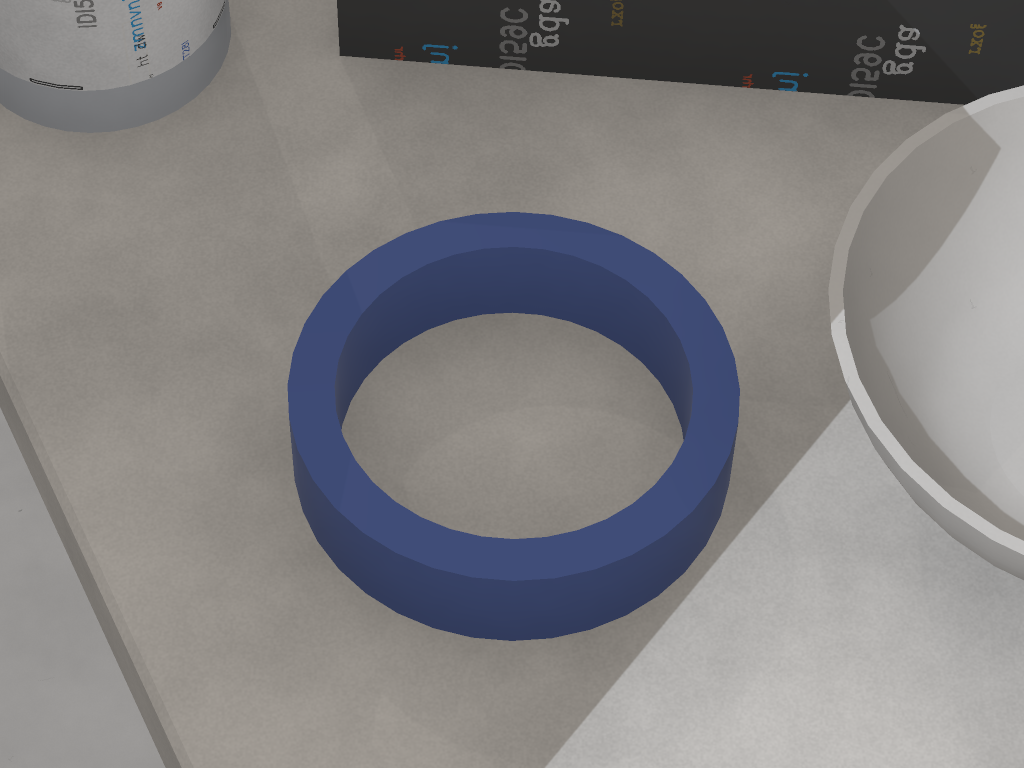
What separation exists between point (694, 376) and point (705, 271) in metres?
0.053

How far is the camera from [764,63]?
0.644m

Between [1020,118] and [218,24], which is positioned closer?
[1020,118]

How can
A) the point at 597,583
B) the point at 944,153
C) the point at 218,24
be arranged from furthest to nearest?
the point at 218,24
the point at 944,153
the point at 597,583

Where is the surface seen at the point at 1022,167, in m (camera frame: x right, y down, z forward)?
(0.114, -0.048, 0.600)

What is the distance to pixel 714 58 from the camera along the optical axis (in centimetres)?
64.4

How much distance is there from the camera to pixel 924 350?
592 mm

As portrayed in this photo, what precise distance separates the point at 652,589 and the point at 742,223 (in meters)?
0.106

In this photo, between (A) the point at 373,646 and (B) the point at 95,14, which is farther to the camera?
(B) the point at 95,14

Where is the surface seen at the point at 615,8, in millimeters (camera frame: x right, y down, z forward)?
(24, -88, 633)

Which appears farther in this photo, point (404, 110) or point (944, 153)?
point (404, 110)

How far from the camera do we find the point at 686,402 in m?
0.582

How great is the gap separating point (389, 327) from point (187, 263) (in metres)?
0.054

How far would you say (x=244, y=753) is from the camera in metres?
0.545

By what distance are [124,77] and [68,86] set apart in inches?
0.52

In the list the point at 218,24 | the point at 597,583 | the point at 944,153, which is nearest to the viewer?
the point at 597,583

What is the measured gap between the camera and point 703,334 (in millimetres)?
579

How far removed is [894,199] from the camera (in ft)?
1.908

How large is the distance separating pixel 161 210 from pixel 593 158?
0.103 meters

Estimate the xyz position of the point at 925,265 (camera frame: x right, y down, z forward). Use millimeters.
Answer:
(91, -26, 594)

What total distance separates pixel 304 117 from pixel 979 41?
0.161 meters

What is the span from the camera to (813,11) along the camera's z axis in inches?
24.73

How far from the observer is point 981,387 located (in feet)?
1.955
